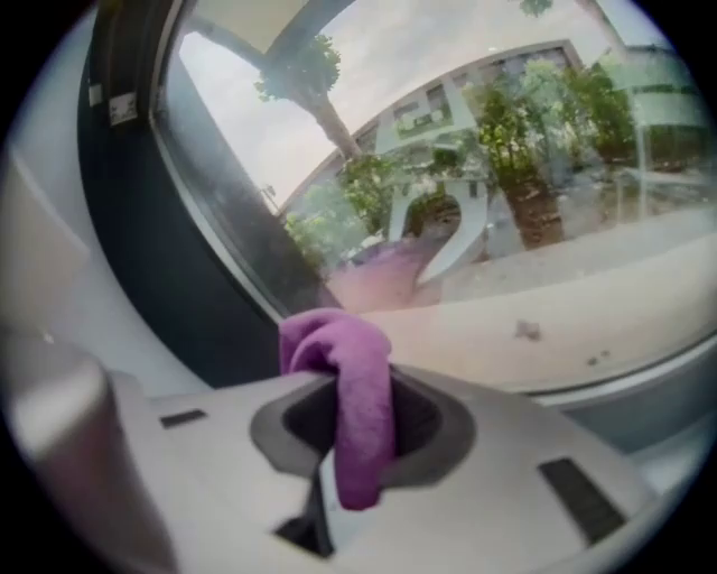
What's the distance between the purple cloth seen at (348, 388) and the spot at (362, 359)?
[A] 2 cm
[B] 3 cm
A
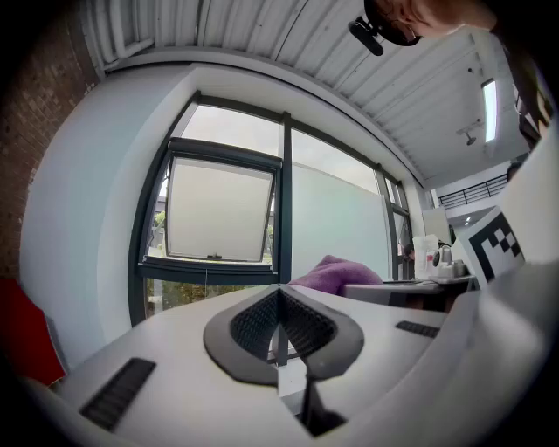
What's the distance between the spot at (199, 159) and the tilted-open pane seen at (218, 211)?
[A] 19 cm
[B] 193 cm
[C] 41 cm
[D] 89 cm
C
